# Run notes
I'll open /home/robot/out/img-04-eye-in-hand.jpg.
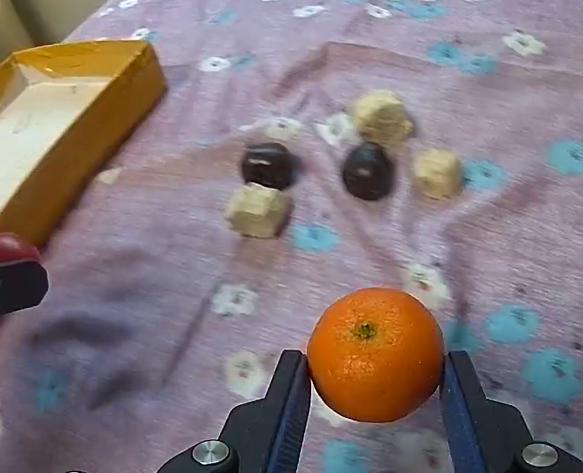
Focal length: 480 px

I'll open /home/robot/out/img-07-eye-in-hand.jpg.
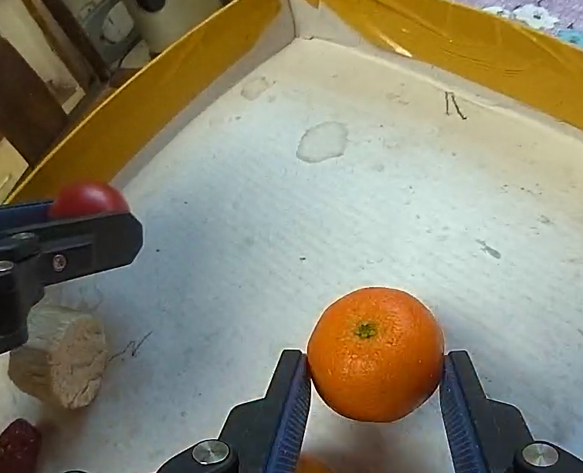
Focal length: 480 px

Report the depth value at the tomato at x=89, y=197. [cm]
16.0 cm
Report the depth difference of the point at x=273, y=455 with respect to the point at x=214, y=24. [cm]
-13.0 cm
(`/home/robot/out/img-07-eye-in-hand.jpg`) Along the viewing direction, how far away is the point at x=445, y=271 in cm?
15.5 cm
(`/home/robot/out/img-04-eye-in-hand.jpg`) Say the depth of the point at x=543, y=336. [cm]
15.4 cm
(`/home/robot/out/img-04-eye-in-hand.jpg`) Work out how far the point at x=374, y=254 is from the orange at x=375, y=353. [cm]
9.4 cm
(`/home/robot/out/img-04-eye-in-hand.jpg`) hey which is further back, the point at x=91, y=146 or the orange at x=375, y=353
the point at x=91, y=146
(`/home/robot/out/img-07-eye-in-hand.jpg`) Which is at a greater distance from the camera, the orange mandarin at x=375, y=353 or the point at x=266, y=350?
the point at x=266, y=350
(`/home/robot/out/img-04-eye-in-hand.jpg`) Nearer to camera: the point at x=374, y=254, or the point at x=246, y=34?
the point at x=374, y=254
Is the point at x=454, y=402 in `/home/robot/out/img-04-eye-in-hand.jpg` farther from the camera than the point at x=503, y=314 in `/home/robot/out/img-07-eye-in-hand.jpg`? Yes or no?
no
